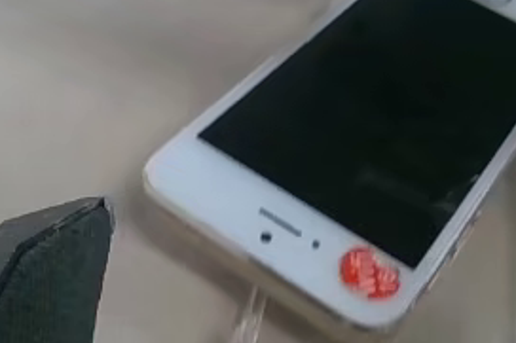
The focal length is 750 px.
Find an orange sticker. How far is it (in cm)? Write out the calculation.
Position in the image: (372, 277)
Edges: (343, 256), (393, 294)
Span in pixels = √((393 − 343)² + (294 − 256)²) = 63 px
Actual span ≈ 1.2 cm
Depth = focal length × actual span / span in pixels = 750 × 1.2 / 63 = 14.3 cm
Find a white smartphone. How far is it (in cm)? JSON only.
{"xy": [342, 171], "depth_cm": 15.6}
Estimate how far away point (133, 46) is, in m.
0.182
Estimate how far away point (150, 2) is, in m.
0.194
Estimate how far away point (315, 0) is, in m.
0.209
